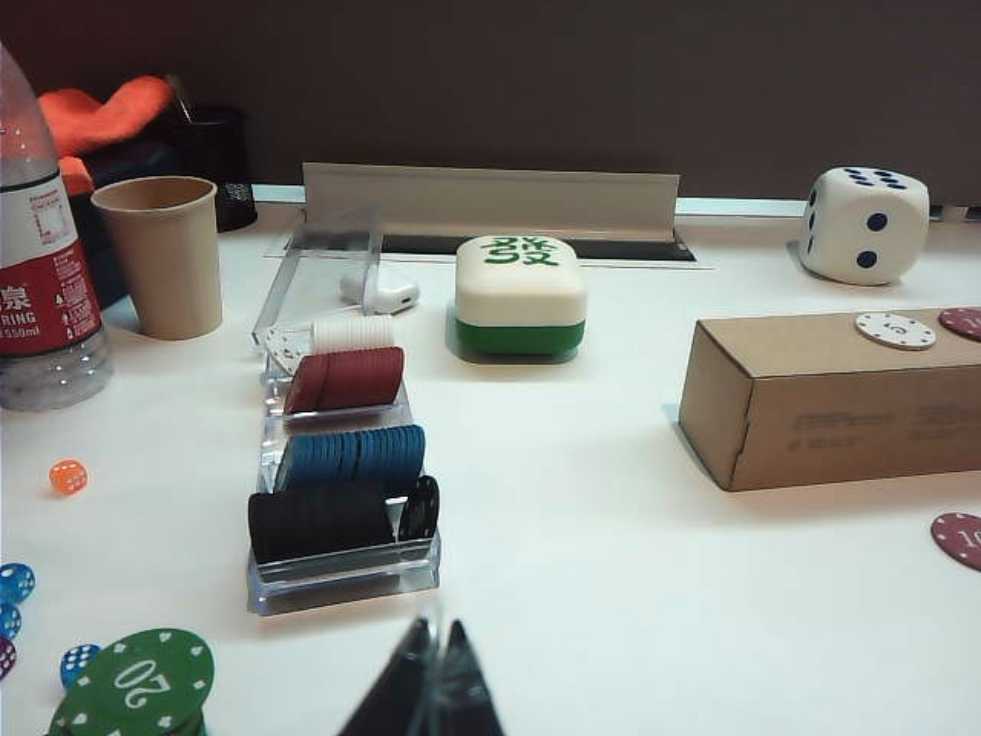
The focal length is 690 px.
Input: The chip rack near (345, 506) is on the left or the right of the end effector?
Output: left
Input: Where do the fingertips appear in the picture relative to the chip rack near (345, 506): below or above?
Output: below
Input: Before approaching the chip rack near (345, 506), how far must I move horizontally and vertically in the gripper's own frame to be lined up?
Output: left 5.5 centimetres, down 10.3 centimetres
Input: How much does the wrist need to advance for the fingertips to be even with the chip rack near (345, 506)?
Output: about 15.1 centimetres
